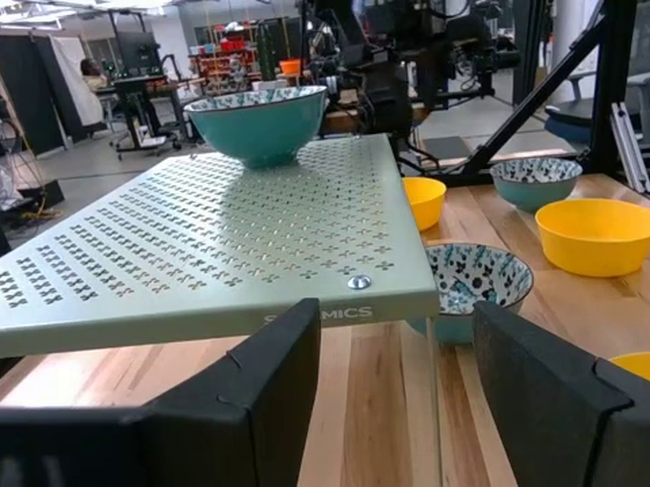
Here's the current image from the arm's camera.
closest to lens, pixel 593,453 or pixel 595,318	Pixel 593,453
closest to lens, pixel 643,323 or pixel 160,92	Pixel 643,323
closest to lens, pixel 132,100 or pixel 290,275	Pixel 290,275
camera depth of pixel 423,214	23.2 inches
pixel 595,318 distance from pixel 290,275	12.0 inches
